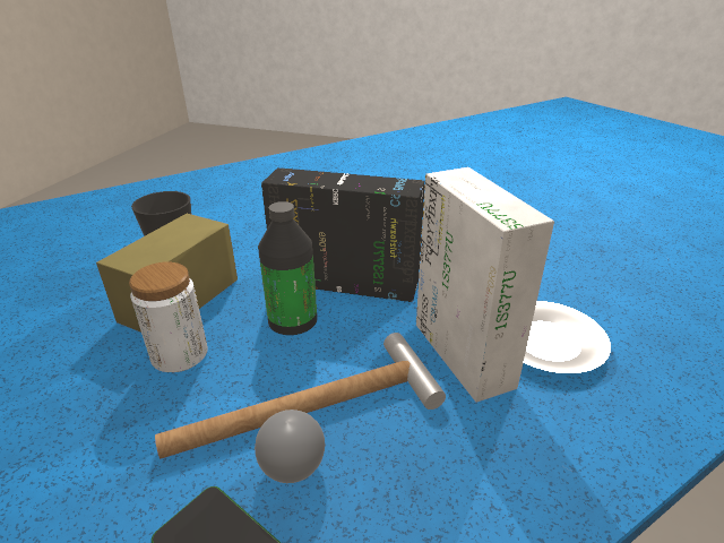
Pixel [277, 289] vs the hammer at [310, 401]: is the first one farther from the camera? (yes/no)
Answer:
Yes
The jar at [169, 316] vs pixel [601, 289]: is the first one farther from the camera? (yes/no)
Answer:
No
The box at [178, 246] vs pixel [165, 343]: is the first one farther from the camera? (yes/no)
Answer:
Yes
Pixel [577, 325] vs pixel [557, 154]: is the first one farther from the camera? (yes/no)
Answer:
No
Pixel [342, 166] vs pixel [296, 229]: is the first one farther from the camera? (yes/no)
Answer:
Yes
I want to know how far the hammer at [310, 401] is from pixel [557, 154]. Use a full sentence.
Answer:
Between the hammer at [310, 401] and pixel [557, 154], the distance is 100.8 centimetres.
